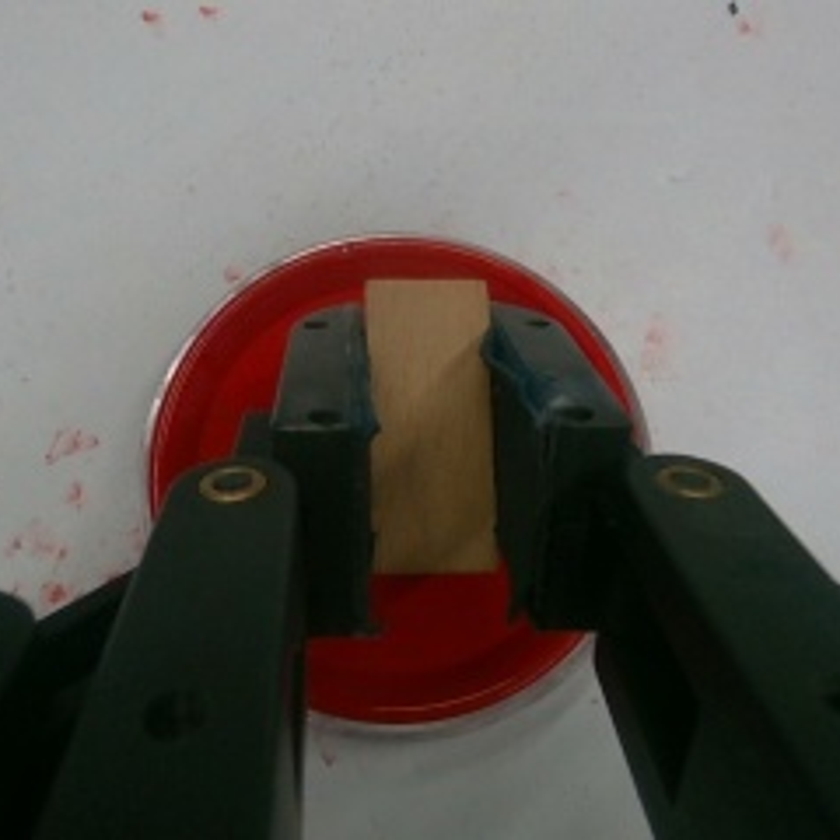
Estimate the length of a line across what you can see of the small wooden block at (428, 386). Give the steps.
True span: about 4.0 cm
Endpoints: (426, 280), (434, 570)
Apparent span = sqrt((434 - 426)^2 + (570 - 280)^2) = 290 px
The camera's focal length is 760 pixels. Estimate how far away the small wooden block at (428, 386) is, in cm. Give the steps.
Distance = focal length * true span / apparent span = 760 * 4.0 / 290 = 10.5 cm
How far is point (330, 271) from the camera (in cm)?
12.5
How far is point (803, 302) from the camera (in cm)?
13.8
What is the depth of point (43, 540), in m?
0.129
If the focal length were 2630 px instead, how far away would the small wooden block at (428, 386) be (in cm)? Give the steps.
Distance = focal length * true span / apparent span = 2630 * 4.0 / 290 = 36.3 cm
